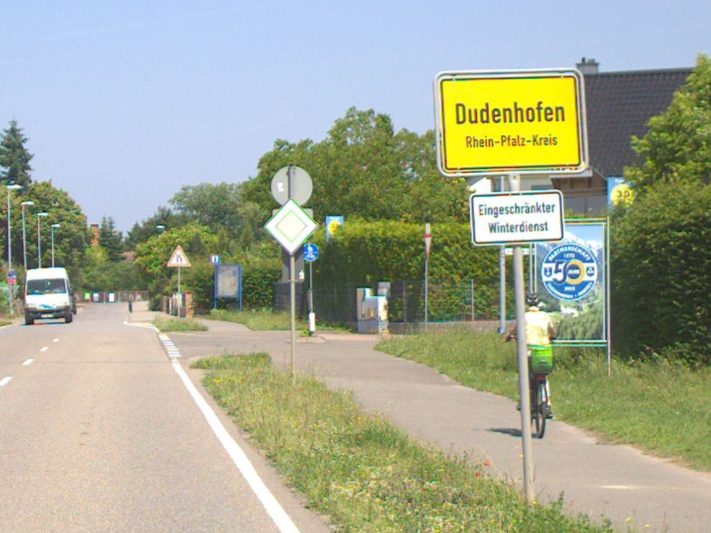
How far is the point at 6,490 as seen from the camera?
20986 mm

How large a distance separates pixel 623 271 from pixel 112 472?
26112 mm

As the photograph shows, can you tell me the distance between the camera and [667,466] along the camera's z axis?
30.1m

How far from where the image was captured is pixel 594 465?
30.0 metres

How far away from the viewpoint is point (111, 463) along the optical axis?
24249 millimetres

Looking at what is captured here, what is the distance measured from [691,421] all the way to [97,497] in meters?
17.6

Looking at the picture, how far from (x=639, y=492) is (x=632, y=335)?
22138 mm

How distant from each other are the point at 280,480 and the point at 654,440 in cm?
1242

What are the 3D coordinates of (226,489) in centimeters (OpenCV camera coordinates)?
(-98, 170, 2120)

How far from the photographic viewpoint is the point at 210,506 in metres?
19.4

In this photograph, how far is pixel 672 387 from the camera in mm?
43578

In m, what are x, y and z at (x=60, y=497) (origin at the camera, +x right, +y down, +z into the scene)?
(-2.15, 1.67, 20.13)

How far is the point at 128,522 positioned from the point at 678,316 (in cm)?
3173

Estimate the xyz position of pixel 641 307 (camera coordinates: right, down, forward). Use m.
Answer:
(5.45, 0.79, 53.27)

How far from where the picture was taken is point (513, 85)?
17.6 metres

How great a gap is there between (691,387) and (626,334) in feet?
21.0

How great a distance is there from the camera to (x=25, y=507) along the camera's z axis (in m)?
19.2

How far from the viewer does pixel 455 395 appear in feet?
146
